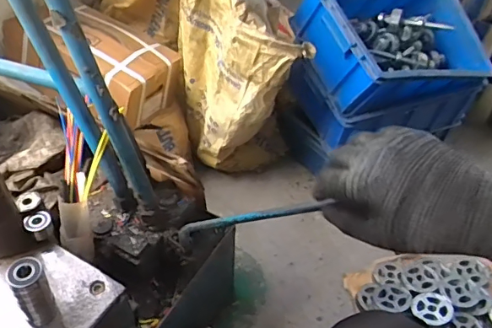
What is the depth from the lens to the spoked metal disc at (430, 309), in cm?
100.8
